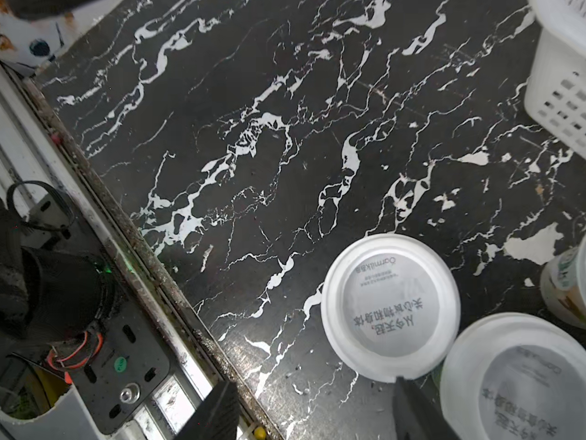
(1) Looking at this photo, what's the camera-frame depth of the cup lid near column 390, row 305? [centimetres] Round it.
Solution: 16 cm
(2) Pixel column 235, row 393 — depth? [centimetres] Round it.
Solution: 9 cm
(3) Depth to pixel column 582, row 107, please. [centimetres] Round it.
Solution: 18 cm
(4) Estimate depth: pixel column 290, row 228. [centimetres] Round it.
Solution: 26 cm
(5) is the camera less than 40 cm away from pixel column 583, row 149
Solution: yes
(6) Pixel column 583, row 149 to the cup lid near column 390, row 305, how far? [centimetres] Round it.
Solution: 19 cm
